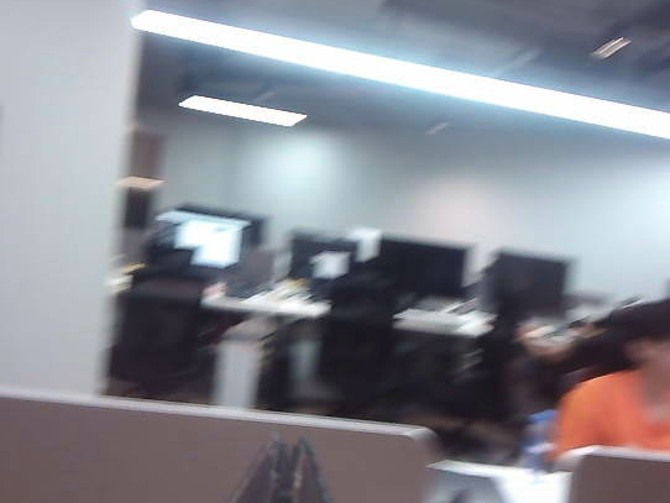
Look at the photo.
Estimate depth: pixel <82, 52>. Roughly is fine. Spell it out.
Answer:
six feet
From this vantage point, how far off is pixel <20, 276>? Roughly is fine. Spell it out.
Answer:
five feet
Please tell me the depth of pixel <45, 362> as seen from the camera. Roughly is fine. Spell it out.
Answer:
six feet
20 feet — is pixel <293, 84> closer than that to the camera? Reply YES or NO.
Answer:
YES
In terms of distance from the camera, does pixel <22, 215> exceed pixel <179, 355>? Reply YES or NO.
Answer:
NO
